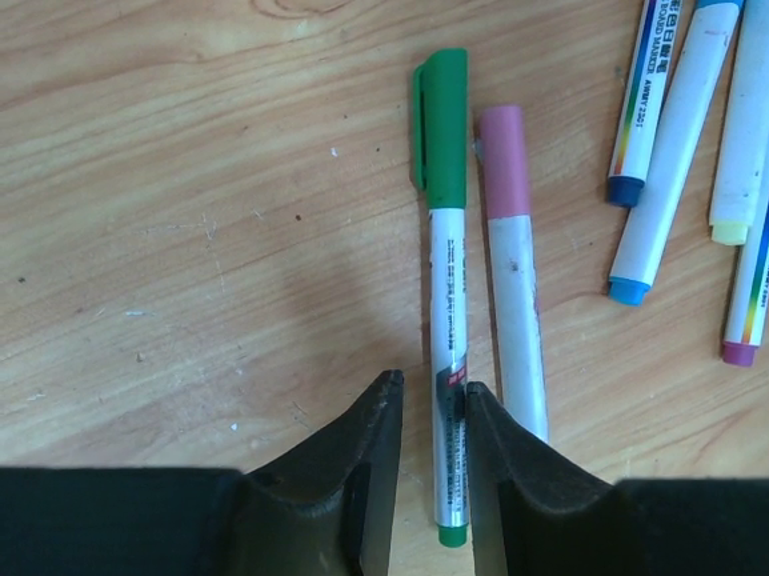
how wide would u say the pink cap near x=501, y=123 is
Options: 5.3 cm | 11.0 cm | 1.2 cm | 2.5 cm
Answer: 1.2 cm
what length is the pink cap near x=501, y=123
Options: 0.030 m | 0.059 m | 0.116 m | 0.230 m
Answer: 0.030 m
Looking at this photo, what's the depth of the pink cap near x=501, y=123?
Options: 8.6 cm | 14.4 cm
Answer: 14.4 cm
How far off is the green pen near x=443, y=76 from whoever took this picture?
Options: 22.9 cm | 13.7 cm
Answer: 13.7 cm
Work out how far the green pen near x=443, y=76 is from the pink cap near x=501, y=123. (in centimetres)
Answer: 2.0 cm.
